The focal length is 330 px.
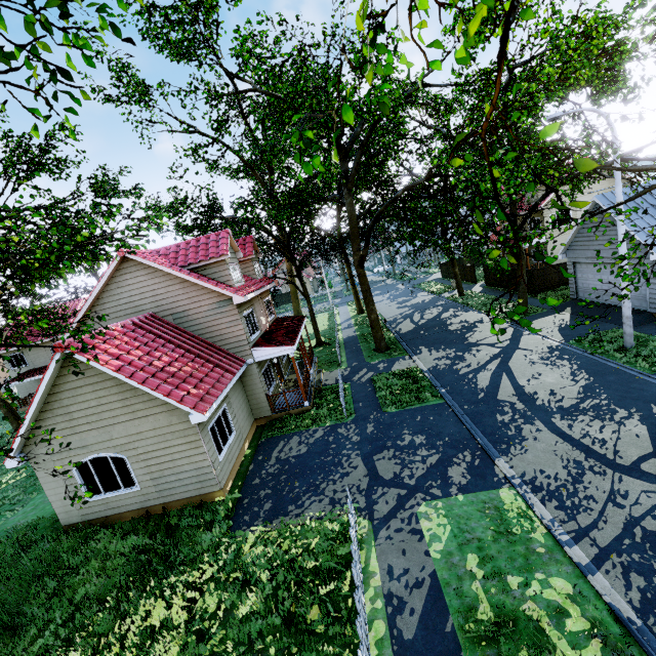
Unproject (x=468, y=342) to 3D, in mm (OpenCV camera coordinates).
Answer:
(8715, 919, 20281)

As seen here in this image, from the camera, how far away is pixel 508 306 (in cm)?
2497

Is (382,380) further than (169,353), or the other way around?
(382,380)

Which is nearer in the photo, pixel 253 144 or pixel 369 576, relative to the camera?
pixel 369 576

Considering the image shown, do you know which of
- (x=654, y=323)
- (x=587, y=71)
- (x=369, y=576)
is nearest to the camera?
(x=369, y=576)

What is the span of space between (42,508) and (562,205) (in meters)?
20.0

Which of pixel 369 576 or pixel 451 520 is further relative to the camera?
pixel 451 520

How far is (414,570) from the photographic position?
7398 millimetres

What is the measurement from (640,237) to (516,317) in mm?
17868

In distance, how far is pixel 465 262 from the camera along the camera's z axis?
4516cm

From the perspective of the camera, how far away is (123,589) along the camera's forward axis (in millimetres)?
8594

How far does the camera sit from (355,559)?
7.15 m

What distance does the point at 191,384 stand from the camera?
11484 mm

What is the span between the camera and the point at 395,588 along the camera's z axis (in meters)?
7.13

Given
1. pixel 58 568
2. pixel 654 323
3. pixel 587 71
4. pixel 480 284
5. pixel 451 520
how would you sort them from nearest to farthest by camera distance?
1. pixel 451 520
2. pixel 58 568
3. pixel 587 71
4. pixel 654 323
5. pixel 480 284

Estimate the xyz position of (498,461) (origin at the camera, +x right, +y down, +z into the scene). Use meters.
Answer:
(5.26, 4.13, 10.12)

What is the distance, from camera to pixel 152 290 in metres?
14.9

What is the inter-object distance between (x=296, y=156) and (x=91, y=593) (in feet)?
39.2

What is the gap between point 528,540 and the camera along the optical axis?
7480mm

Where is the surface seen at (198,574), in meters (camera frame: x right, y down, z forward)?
(-3.34, 6.36, 8.46)

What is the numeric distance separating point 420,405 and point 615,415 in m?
6.51

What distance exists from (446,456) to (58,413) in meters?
12.8

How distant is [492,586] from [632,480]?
483 centimetres
